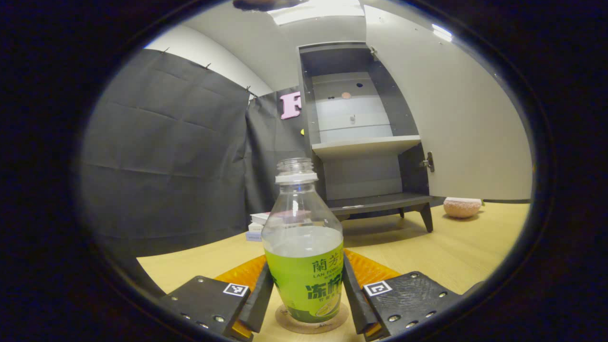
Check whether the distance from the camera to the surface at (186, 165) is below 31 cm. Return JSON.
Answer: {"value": false}
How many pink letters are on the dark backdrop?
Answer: One
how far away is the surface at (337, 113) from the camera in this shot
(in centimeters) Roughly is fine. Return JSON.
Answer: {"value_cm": 70}
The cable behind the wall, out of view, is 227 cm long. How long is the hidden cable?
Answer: The hidden cable is 227 cm long.
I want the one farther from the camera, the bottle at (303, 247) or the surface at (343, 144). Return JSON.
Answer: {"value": "surface at (343, 144)"}
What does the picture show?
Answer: A fisheye view shows a gripper around a clear, uncapped bottle with a green label on a table, with a dark open cabinet and black curtain behind it.
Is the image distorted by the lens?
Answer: Yes, fisheye distortion
